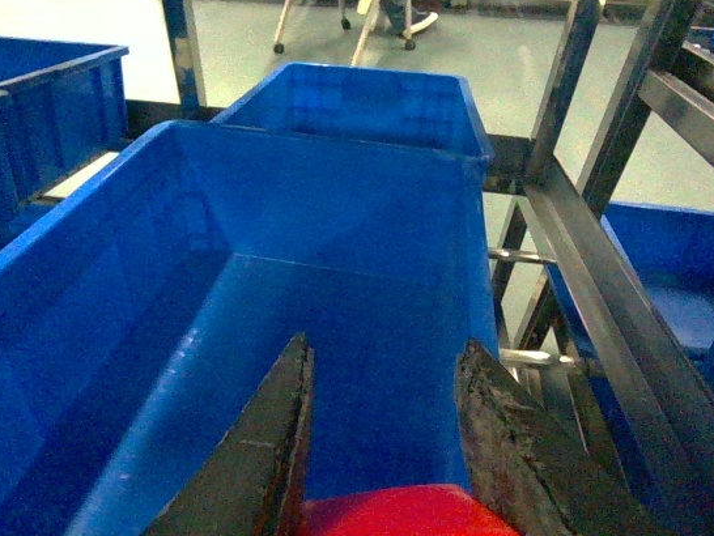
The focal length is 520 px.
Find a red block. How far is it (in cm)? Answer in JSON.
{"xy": [399, 513], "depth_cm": 7.2}
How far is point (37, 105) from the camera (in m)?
0.759
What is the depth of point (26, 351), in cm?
36.5
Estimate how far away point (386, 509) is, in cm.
7.3
